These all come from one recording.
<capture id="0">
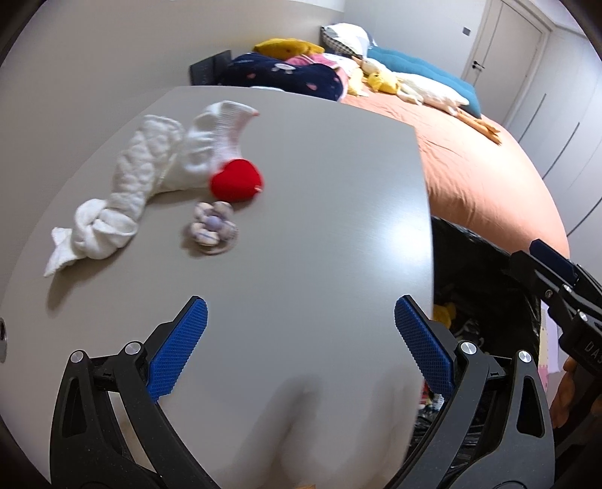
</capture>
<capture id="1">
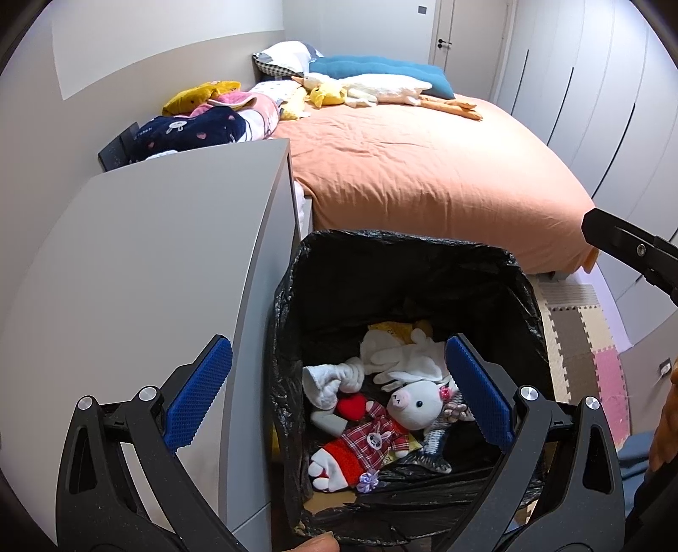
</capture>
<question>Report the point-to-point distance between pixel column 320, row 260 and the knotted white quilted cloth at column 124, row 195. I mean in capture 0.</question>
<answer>6.8 in</answer>
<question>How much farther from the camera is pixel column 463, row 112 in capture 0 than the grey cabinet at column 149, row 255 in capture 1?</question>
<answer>37.6 in</answer>
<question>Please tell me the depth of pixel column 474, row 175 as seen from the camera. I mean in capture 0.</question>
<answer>31.7 in</answer>
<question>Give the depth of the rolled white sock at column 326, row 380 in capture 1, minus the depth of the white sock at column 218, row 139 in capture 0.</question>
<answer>6.9 in</answer>
